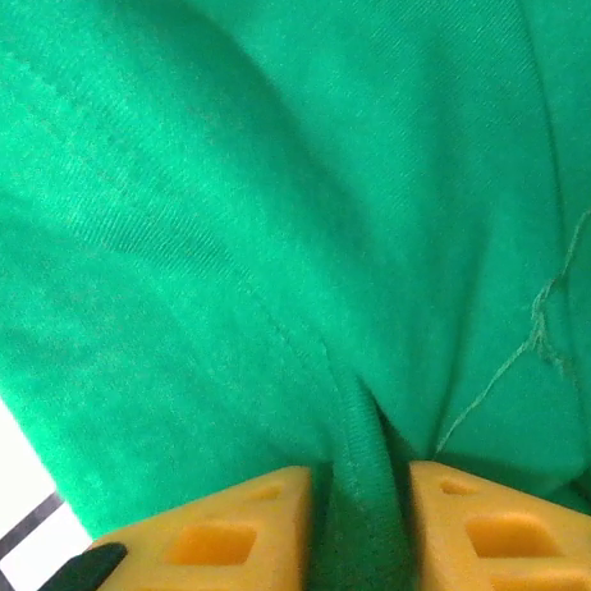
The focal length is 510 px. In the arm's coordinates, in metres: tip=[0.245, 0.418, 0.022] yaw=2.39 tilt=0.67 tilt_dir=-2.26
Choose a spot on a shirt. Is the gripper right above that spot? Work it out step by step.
Shirt: at (323, 183)
Spot straight below the gripper: (358, 491)
Offset right in the picture ~ -0.004 m
Offset up in the picture ~ 0.052 m
Picture right, in the arm's axes = (cos(yaw), sin(yaw)) = (cos(2.39), sin(2.39)) = (-0.731, 0.683)
Picture up, in the arm's axes = (-sin(yaw), cos(yaw)) = (-0.683, -0.731)
Move = offset right * picture right + offset up * picture up = -0.004 * (-0.731, 0.683) + 0.052 * (-0.683, -0.731) = (-0.033, -0.041) m
New position = tip + move = (0.245, 0.418) + (-0.033, -0.041) = (0.212, 0.377) m
Length of the move = sqrt((-0.033)**2 + (-0.041)**2) = 0.053 m
Lined up (within 0.02 m)? 0.053 >= 0.02, so no
